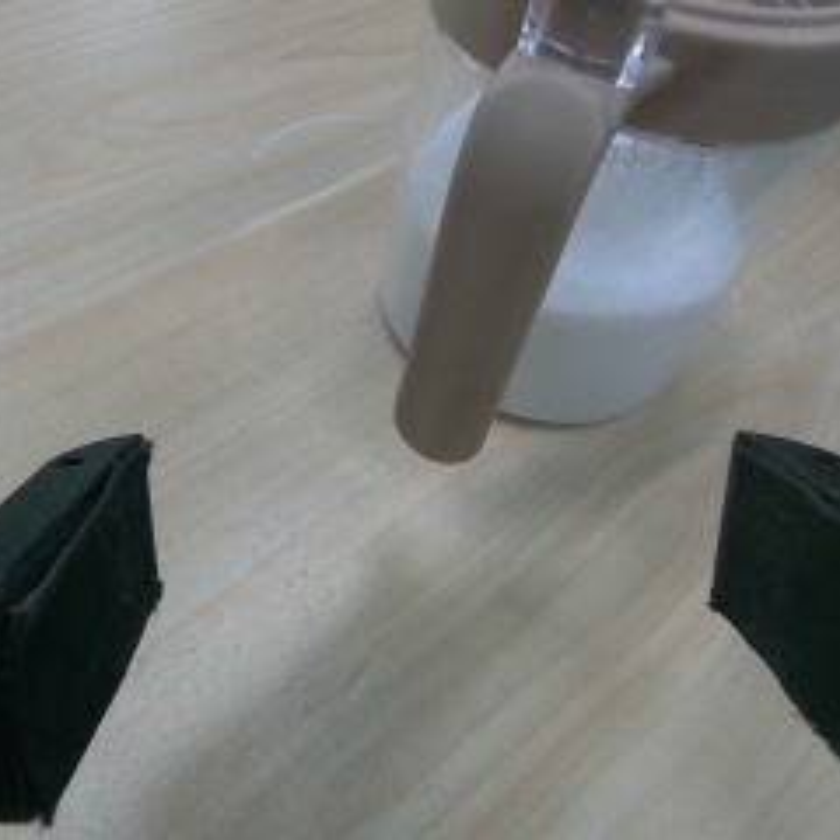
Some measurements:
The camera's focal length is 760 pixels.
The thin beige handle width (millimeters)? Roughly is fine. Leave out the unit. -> 17
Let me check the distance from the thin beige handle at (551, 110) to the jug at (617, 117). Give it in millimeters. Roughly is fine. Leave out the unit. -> 9
